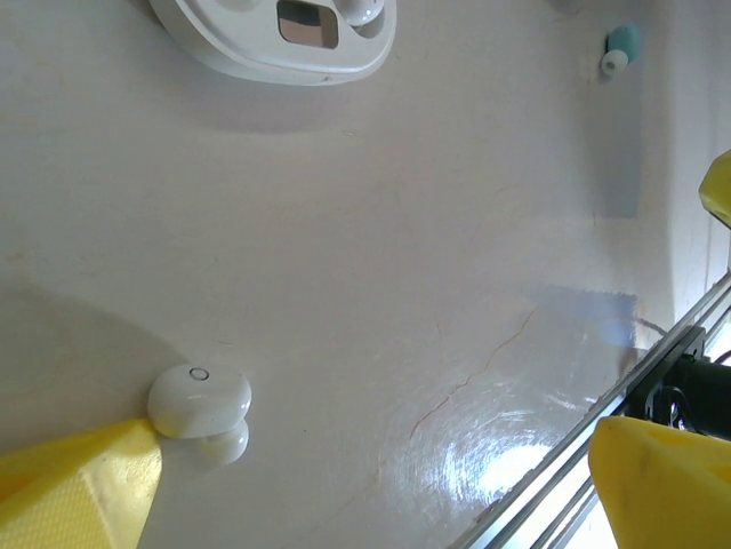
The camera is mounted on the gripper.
> If the items were numbered upward starting from the bottom of the picture, which of the small pale blue bud at column 617, row 52 or the loose white plastic earbud at column 200, row 398 gets the smaller number?
A) the small pale blue bud
B) the loose white plastic earbud
B) the loose white plastic earbud
> Which way would a fan aimed from the small pale blue bud at column 617, row 52 at the loose white plastic earbud at column 200, row 398 push the air, left or right as seen by the camera?
A) right
B) left
B) left
> Sliding the small pale blue bud at column 617, row 52 straight sideways out of the frame, which way is the longer trip, right or left?
A) right
B) left
B) left
> If you guide a person sharing the camera's view toward the loose white plastic earbud at column 200, row 398 by clock directions, with 12 straight ahead, is it closer to 9 o'clock or 3 o'clock?
A) 9 o'clock
B) 3 o'clock
A) 9 o'clock
